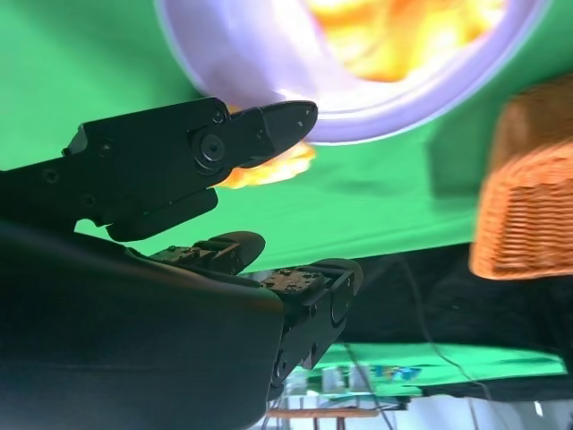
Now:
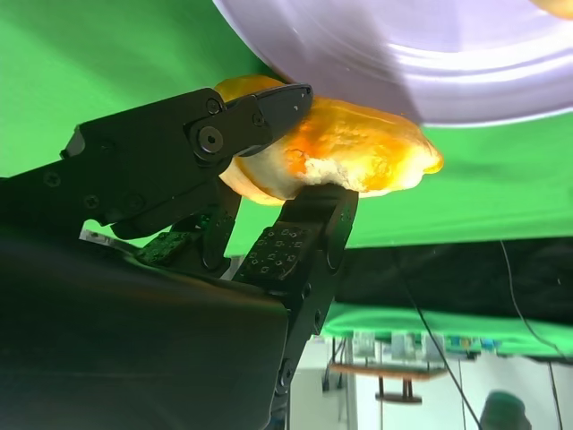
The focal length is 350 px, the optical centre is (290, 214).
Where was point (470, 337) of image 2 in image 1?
[391, 366]
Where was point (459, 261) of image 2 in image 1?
[377, 294]
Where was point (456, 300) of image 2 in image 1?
[376, 330]
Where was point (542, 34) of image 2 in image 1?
[367, 89]
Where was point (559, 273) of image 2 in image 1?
[455, 300]
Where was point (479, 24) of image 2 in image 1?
[331, 80]
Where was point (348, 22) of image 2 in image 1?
[255, 74]
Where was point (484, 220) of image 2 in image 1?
[376, 235]
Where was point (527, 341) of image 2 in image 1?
[439, 365]
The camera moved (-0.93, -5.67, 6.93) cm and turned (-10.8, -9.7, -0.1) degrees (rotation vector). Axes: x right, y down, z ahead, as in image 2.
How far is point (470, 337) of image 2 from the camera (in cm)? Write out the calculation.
Same point in image 1: (391, 366)
Lens distortion: small
Without the rotation = (391, 366) rotated by (10.8, 9.7, 0.1) degrees = (450, 300)
Shift in y = 300 − 337 = -37 px
Pixels from centre = 300 − 214 = 86 px
Depth = (focal length × move down − pixels from centre × move ahead) ÷ shift = (350 × (-5.67) − 86 × 6.93) ÷ (-37) = (-1984.5 − 595.98) ÷ (-37) = -2580.48 ÷ (-37) = 69.7 cm
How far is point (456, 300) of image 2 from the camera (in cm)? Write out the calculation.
Same point in image 1: (376, 330)
Lens distortion: small
Without the rotation = (376, 330) rotated by (10.8, 9.7, 0.1) degrees = (437, 265)
Shift in y = 265 − 300 = -35 px
Pixels from centre = 265 − 214 = 51 px
Depth = (focal length × move down − pixels from centre × move ahead) ÷ shift = (350 × (-5.67) − 51 × 6.93) ÷ (-35) = (-1984.5 − 353.43) ÷ (-35) = -2337.93 ÷ (-35) = 66.8 cm
